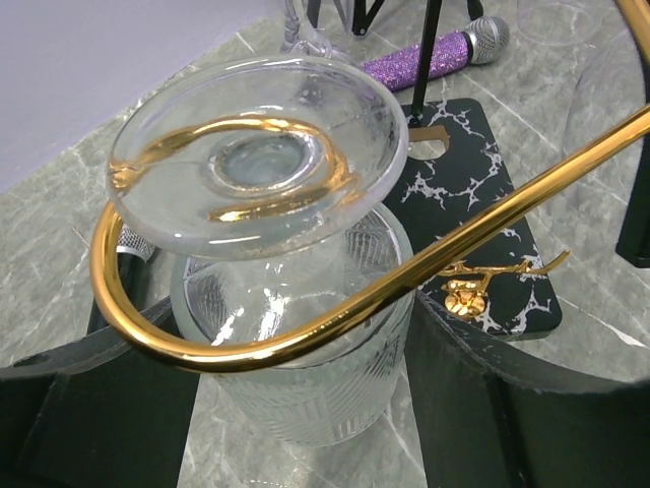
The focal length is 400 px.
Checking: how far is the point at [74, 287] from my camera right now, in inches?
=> 14.8 in
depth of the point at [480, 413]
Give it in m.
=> 0.075 m
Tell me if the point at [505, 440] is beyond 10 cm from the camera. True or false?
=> false
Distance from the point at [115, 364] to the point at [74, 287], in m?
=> 0.356 m
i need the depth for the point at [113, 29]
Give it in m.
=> 0.470 m
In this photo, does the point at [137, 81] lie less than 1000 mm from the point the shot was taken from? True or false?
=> true
